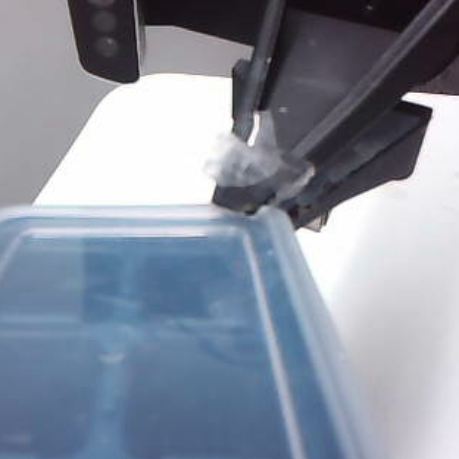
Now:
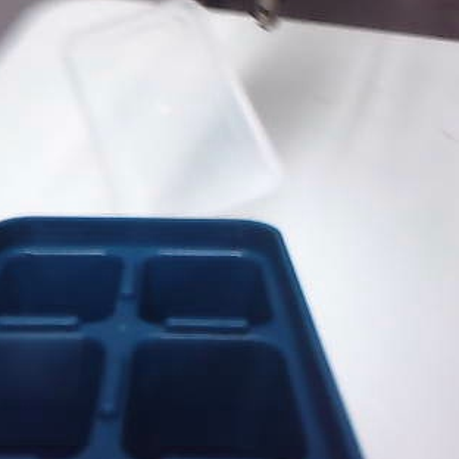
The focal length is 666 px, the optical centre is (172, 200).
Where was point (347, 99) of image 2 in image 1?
[427, 188]
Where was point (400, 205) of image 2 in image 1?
out of view
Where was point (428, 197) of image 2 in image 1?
out of view
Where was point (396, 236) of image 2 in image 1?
out of view
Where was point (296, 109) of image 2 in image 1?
[368, 204]
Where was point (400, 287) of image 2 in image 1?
out of view
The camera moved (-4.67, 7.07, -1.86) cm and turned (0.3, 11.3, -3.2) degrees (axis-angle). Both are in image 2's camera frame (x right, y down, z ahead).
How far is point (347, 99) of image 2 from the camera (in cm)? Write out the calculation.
Match in image 1: (427, 188)
Lens distortion: small
Corrected for the turn = (427, 188) rotated by (-0.3, -11.3, 3.2) degrees = (285, 202)
Disparity in y = 202 − 99 = 103 px
Pixels from centre = 202 − 200 = 2 px
Depth = (focal length × move down − pixels from centre × move ahead) ÷ disparity = (666 × 7.07 − 2 × (-1.86)) ÷ 103 = (4708.62 − (-3.72)) ÷ 103 = 4712.34 ÷ 103 = 45.8 cm
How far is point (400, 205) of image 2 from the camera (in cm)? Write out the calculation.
Match in image 1: out of view, so can't triangulate
Estimated depth ≈ 37.7 cm
